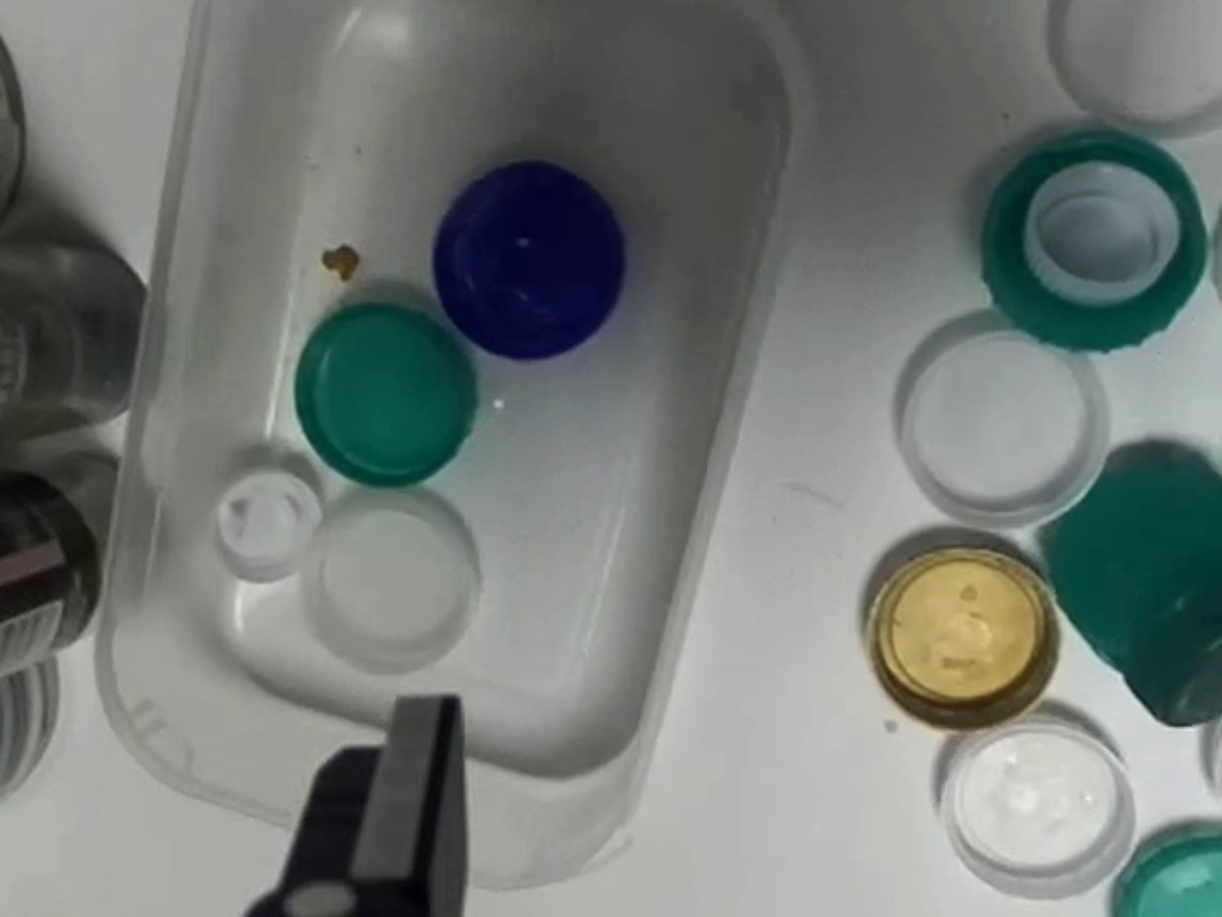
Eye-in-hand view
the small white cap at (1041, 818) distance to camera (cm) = 32.0
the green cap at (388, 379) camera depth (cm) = 32.2
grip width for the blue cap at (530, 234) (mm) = 40
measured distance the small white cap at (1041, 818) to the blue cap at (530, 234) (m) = 0.166
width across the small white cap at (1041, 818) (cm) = 3.9
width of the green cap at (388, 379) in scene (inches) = 1.6
